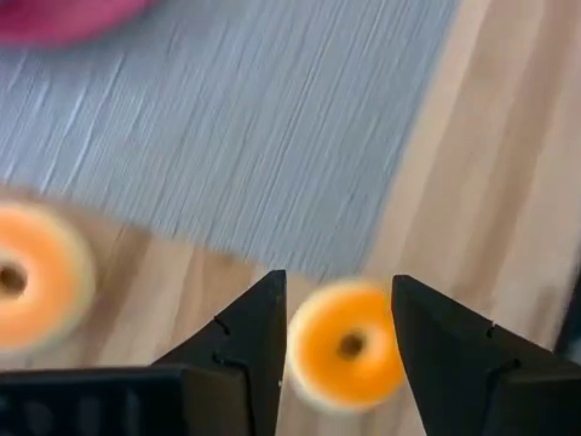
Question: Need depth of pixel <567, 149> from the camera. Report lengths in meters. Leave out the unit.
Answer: 0.311

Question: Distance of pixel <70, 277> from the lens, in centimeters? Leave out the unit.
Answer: 24.4

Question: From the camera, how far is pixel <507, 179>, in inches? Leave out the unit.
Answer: 12.0

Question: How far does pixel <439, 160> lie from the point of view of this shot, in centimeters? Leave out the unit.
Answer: 29.4

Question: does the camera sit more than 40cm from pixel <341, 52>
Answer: nope

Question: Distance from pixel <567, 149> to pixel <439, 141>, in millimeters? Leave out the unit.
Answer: 116

